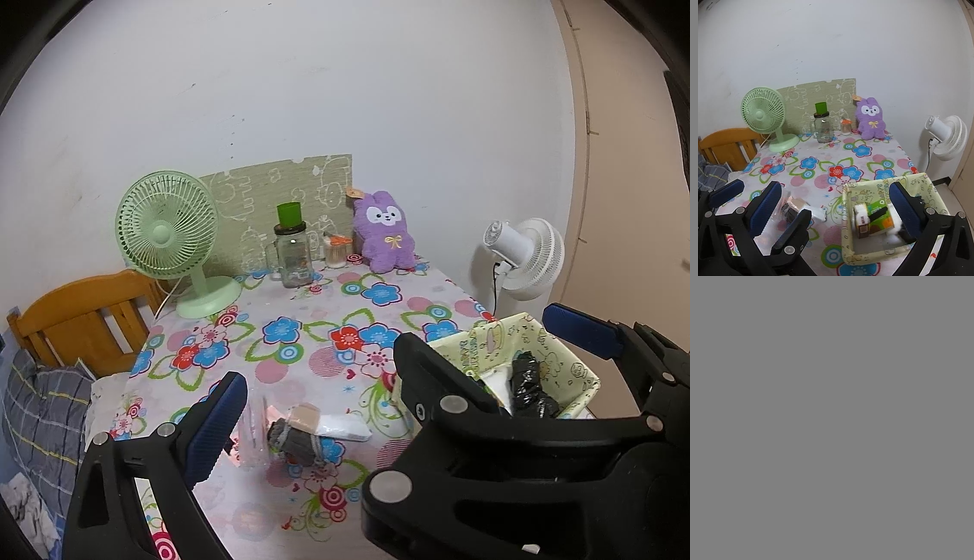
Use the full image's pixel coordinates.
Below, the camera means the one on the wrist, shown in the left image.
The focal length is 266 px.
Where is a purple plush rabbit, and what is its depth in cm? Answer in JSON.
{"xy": [387, 235], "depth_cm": 61.3}
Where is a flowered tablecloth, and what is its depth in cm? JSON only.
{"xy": [301, 311], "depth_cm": 51.7}
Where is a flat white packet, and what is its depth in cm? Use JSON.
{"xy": [345, 426], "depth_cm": 26.4}
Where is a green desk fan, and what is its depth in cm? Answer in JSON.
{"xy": [167, 228], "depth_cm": 37.1}
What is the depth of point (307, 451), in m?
0.246
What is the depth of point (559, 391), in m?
0.236
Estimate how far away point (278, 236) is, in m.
0.545
